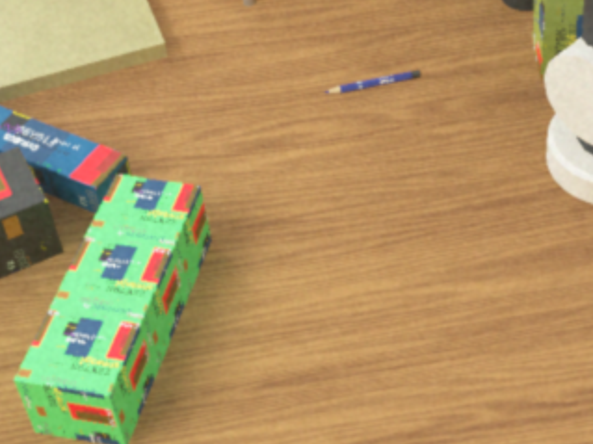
What's the camera's distance to the tray seen at x=2, y=30? Say it as you would aloud.

one hundred forty-one centimetres

Estimate the camera's range to the surface at x=92, y=6. Say it as you would aloud.

one hundred forty-two centimetres

How far back from the lens is the box seen at x=39, y=145? Say it as you would aloud.

one hundred twenty-four centimetres

I want to know how far the surface at x=545, y=396 is from the camera. Say it as you would aloud.

one hundred six centimetres

Give me the range from the camera to the surface at x=368, y=368. Say it as you would aloud.

one hundred nine centimetres

How far is the surface at x=0, y=257 from me, looking through this camera? Say it as you would aloud.

one hundred seventeen centimetres

What is the depth value of the surface at x=590, y=142? Say it as you would aloud.

one hundred fourteen centimetres

